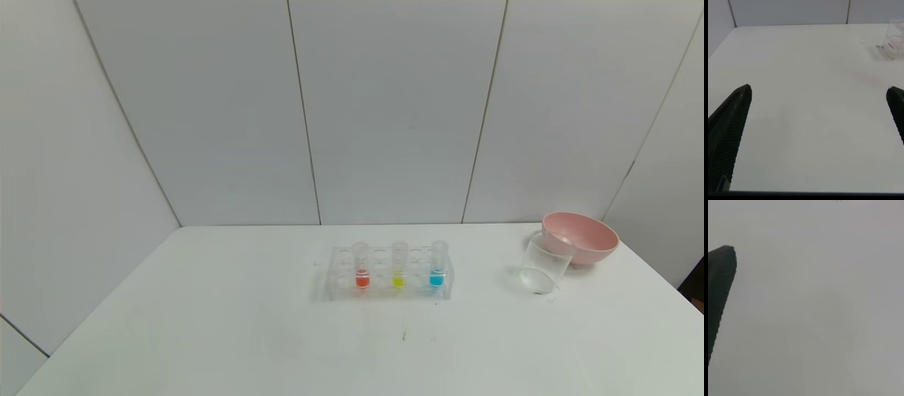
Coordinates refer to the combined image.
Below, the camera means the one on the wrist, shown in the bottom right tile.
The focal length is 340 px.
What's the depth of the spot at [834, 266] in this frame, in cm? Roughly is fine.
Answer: Depth: 33 cm.
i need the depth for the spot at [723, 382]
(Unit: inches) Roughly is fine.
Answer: Close to 10 in.
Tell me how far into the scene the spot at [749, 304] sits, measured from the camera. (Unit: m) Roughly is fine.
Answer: Roughly 0.30 m from the viewpoint.
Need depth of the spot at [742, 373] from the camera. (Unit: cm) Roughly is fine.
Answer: It's roughly 25 cm from the lens.
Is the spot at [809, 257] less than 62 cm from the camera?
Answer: Yes
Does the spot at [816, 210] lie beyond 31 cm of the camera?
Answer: Yes
